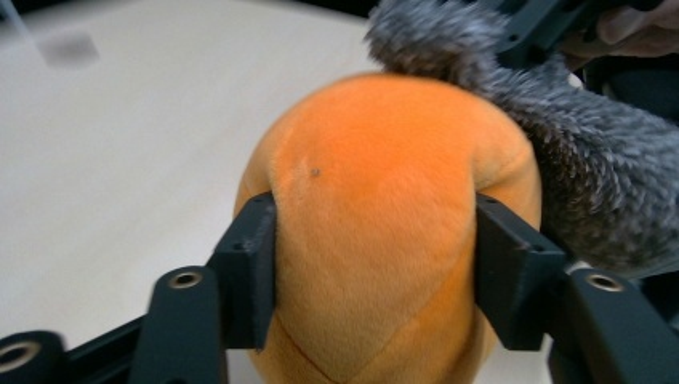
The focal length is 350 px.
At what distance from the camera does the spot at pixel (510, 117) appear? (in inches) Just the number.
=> 4.5
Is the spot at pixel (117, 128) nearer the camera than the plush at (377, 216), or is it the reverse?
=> plush at (377, 216)
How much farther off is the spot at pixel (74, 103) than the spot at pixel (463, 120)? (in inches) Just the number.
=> 8.0
